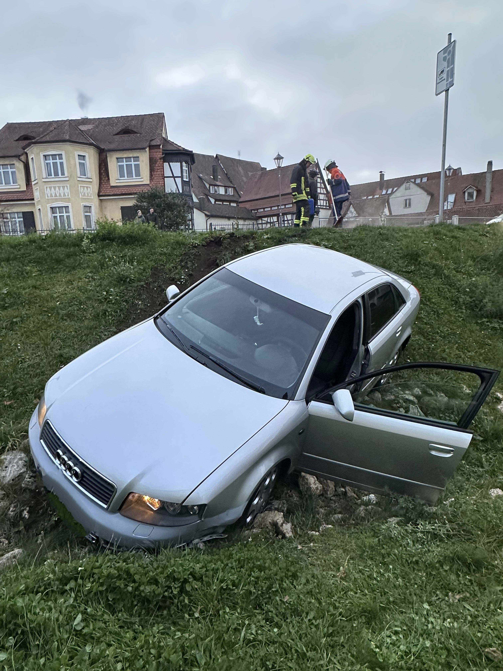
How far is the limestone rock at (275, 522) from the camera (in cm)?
316.6
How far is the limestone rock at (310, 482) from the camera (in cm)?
371.3
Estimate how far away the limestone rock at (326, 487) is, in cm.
380.5
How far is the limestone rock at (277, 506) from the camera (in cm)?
346.9
